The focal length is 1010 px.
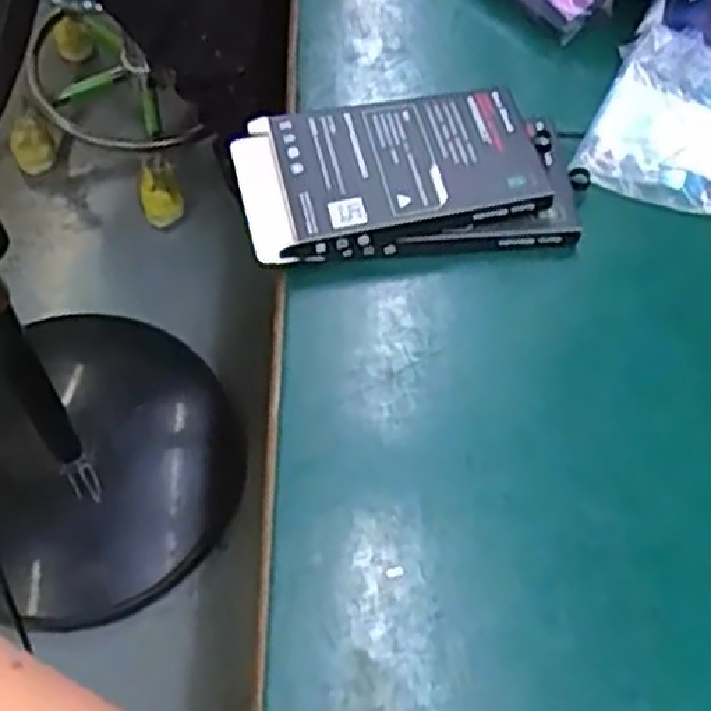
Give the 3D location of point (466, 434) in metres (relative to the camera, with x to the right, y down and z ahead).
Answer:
(0.052, 0.037, 0.480)

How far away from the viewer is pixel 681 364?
19.48 inches

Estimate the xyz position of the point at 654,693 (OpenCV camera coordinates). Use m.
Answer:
(0.125, 0.141, 0.429)

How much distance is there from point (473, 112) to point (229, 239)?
32.21 inches

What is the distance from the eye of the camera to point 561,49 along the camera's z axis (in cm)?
59.3

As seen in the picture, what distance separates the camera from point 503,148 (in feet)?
1.701

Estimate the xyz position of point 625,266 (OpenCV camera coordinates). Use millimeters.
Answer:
(139, -46, 520)

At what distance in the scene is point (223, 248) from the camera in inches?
51.80

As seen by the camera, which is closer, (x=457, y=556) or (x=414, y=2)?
(x=457, y=556)

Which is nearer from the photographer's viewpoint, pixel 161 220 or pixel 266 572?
pixel 266 572

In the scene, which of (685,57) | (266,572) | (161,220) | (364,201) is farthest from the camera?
(161,220)

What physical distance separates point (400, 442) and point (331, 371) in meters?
0.048

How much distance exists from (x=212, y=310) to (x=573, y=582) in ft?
3.132

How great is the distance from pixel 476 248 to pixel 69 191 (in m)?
1.031

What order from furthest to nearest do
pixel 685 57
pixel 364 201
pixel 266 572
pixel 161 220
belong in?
1. pixel 161 220
2. pixel 685 57
3. pixel 364 201
4. pixel 266 572

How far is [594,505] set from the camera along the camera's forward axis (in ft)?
1.531

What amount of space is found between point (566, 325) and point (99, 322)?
0.944m

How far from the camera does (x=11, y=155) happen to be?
1.389m

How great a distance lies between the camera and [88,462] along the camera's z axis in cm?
119.0

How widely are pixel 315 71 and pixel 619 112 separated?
171 millimetres

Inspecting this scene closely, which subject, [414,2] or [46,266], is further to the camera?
[46,266]

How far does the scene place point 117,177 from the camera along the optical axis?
139.0cm

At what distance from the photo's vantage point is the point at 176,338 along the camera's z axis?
1.365m
